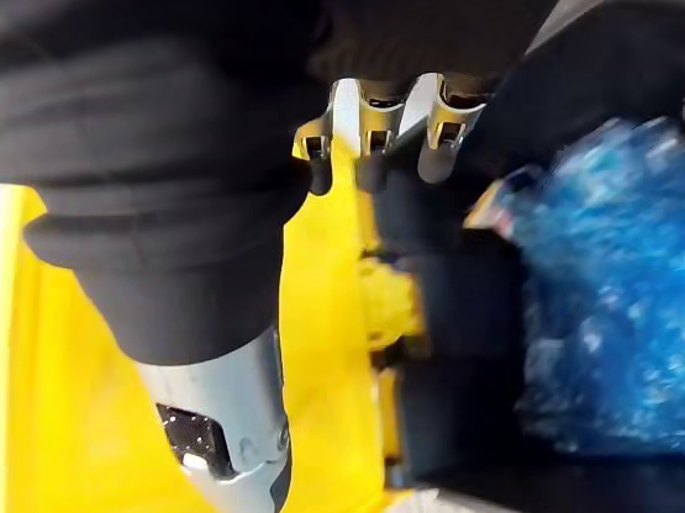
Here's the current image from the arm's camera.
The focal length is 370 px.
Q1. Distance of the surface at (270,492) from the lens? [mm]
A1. 76

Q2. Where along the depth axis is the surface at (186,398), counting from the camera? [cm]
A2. 6.1

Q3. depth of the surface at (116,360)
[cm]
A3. 15.6

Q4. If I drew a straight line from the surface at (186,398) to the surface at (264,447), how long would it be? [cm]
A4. 1.9

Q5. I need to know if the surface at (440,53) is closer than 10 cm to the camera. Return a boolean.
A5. true

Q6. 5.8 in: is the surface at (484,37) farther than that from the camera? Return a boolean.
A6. false

